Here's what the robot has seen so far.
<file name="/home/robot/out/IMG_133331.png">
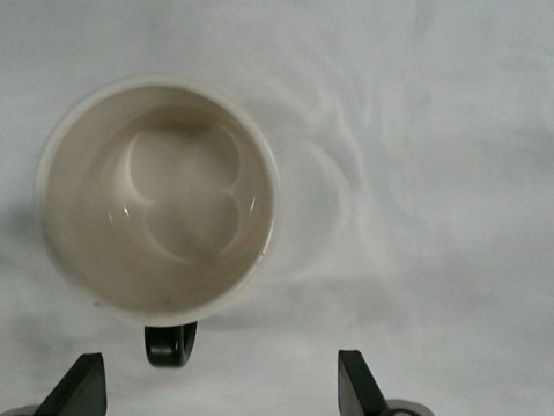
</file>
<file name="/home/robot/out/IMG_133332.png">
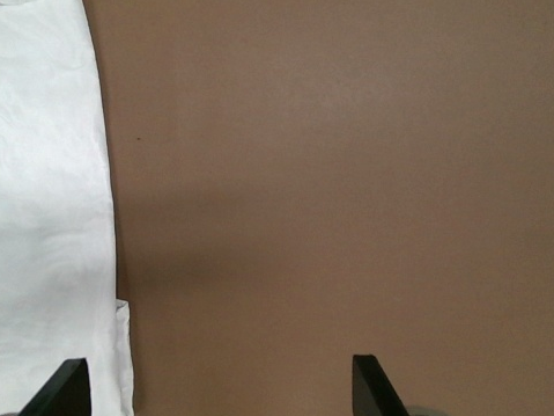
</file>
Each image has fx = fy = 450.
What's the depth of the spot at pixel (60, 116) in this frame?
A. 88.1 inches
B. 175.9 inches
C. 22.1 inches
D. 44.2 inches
C.
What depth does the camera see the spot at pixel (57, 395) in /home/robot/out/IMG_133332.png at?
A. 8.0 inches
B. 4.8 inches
B.
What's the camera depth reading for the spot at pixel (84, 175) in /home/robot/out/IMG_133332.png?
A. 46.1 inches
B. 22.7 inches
B.
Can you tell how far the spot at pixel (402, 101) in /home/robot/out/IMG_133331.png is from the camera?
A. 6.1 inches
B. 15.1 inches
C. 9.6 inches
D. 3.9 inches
C.
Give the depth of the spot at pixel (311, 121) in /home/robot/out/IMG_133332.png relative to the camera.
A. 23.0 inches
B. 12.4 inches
A.
